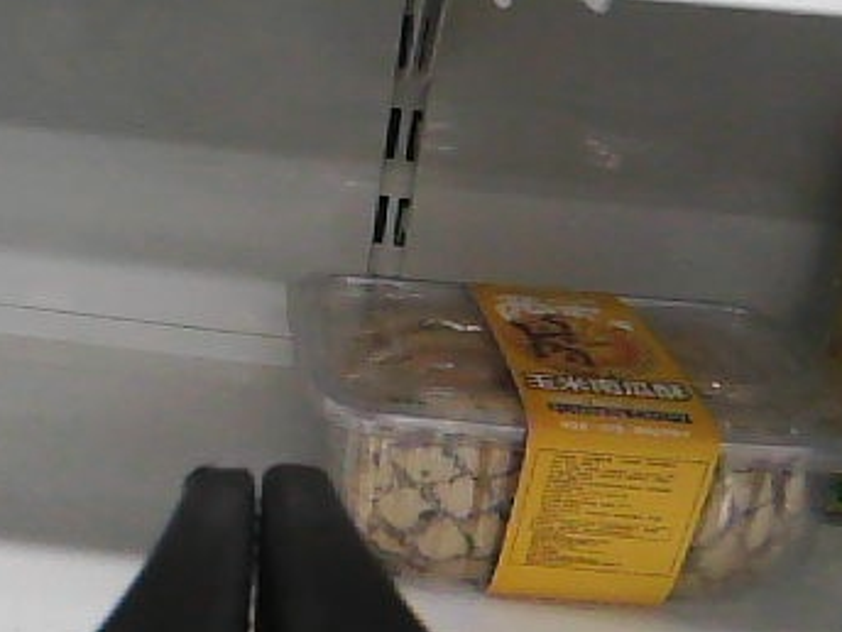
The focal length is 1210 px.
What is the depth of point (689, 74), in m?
0.618
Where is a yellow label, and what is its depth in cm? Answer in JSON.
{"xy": [622, 437], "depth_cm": 45.4}
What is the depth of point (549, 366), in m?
0.494
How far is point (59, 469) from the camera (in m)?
0.573
